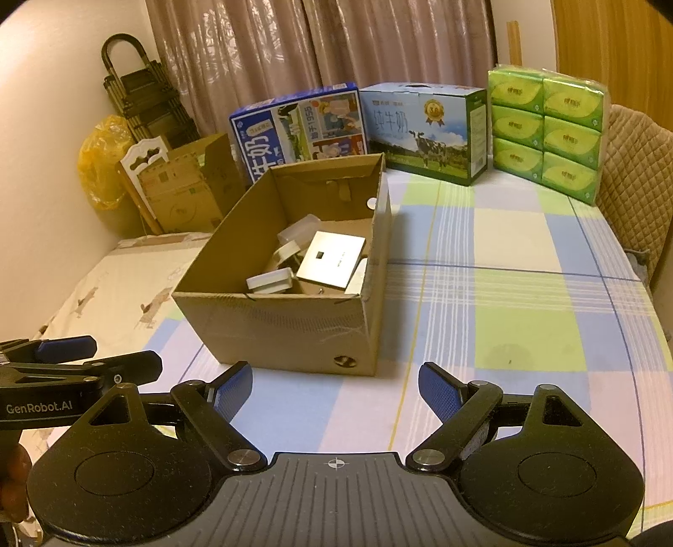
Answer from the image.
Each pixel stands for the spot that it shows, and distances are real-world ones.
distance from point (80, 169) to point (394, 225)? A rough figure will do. 157 cm
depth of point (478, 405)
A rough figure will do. 8 cm
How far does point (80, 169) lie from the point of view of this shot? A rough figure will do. 111 cm
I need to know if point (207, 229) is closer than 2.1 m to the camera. yes
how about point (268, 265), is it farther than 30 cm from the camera yes
